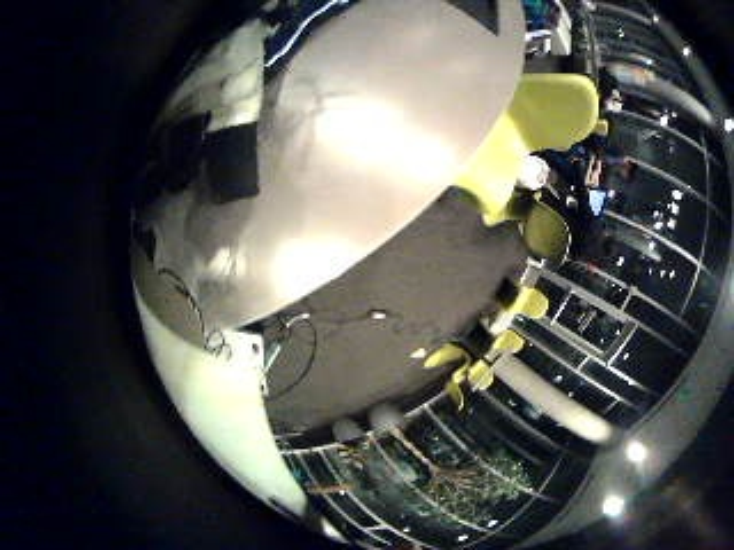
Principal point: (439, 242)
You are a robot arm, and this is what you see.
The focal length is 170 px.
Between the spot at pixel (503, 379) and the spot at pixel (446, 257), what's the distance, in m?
About 3.060 metres apart.
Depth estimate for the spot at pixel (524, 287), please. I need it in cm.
It's 231.7 centimetres away.
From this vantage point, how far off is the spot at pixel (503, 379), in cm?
The spot at pixel (503, 379) sits about 267.9 centimetres away.
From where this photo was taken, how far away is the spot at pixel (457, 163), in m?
Looks like 0.201 metres.
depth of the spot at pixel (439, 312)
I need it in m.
Approximately 1.755 metres.
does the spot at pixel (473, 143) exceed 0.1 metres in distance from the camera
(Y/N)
Y
